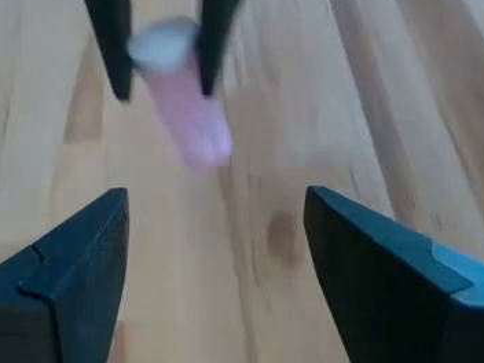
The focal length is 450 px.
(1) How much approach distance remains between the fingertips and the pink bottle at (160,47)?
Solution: Close to 58 millimetres.
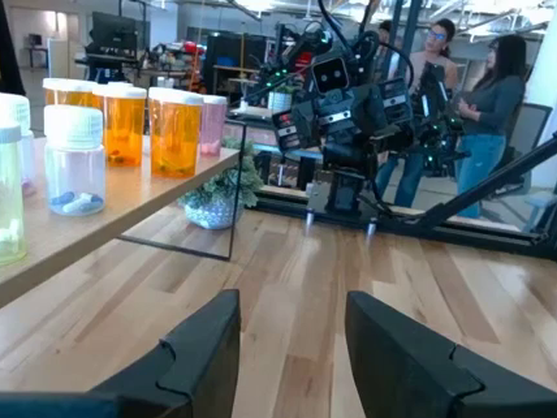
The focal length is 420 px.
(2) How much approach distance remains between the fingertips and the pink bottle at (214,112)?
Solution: Close to 389 millimetres.
